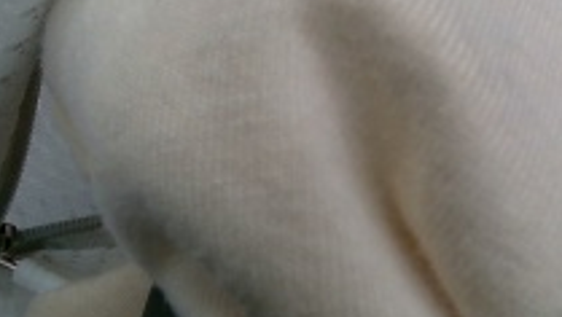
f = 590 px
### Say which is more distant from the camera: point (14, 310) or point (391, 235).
point (14, 310)

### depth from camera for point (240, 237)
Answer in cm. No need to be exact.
6 centimetres

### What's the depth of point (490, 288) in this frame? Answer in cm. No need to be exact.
5 centimetres

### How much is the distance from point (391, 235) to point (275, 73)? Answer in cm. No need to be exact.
2 centimetres

